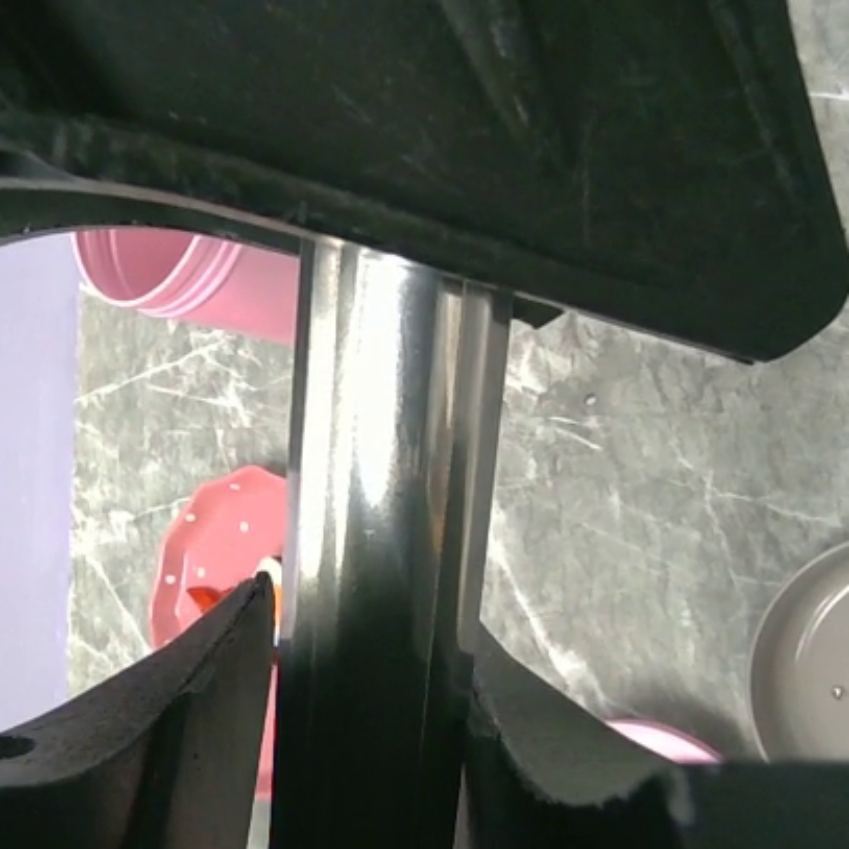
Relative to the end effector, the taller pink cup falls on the left.
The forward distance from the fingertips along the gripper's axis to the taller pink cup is 238 mm.
